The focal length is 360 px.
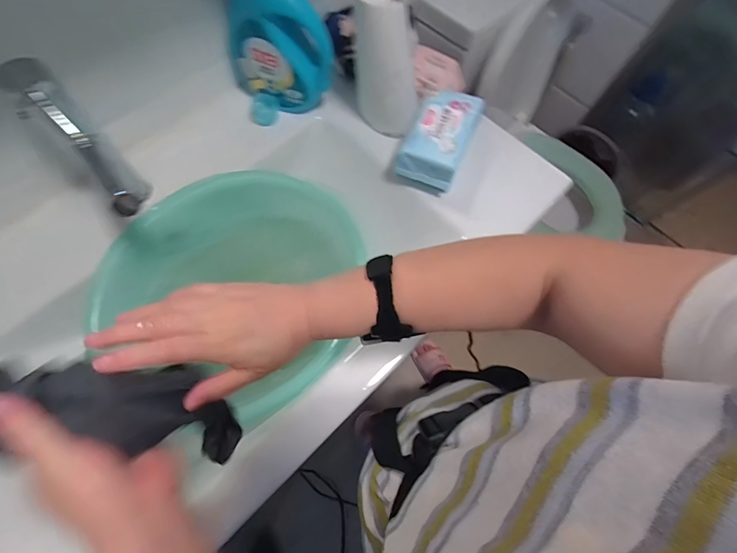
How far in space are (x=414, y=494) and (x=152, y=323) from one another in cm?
25.1

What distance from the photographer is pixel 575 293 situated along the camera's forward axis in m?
0.24

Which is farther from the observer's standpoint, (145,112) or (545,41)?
(545,41)

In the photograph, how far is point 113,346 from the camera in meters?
0.27

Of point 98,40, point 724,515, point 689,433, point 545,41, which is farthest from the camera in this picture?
point 545,41

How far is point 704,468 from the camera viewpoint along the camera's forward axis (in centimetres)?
15.0

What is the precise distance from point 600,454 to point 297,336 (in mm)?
224

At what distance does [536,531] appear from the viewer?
0.19 m

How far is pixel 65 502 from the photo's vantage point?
0.23 meters

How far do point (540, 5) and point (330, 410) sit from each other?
0.86 meters

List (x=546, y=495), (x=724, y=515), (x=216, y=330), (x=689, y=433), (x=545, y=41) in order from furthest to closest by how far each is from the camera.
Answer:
(x=545, y=41) → (x=216, y=330) → (x=546, y=495) → (x=689, y=433) → (x=724, y=515)

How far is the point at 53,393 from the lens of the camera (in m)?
0.26

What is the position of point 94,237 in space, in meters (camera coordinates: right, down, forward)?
(-0.412, -0.058, 0.546)

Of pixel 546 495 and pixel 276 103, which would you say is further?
pixel 276 103

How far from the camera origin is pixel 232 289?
0.33 metres

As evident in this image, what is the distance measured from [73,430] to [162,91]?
1.659 feet

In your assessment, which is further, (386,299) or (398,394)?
(398,394)

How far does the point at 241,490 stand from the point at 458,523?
10.99 inches

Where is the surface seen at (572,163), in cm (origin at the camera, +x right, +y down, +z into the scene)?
(65.7, -36.6, 117.4)

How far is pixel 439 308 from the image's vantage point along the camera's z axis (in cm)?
29.9

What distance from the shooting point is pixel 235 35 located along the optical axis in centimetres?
51.2

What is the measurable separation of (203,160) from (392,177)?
12.61 inches

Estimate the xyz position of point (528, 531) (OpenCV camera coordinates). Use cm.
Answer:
(8.4, 13.3, 18.9)
